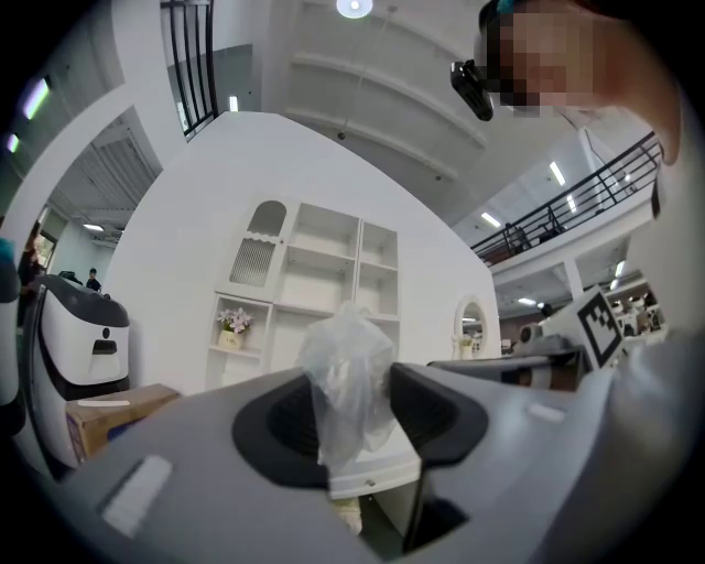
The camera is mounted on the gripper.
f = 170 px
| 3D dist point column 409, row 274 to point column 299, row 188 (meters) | 1.18 |
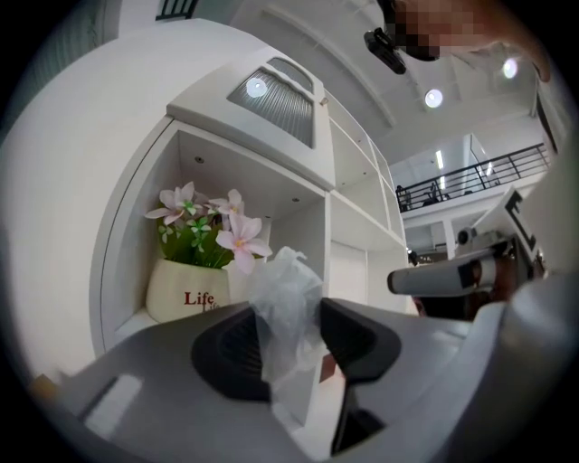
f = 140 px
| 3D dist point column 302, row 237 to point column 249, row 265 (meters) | 0.16 |
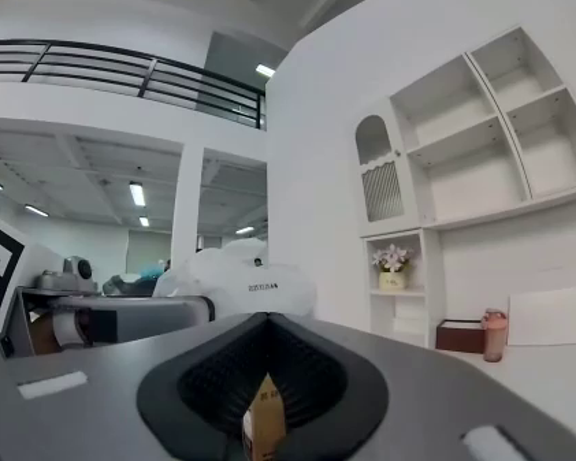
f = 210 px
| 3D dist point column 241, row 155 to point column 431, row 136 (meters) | 1.86 |
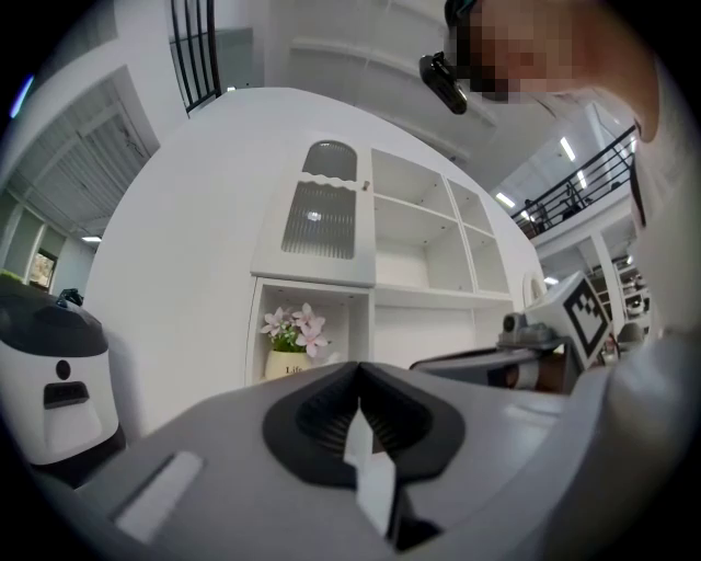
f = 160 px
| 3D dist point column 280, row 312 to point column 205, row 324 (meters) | 0.37 |
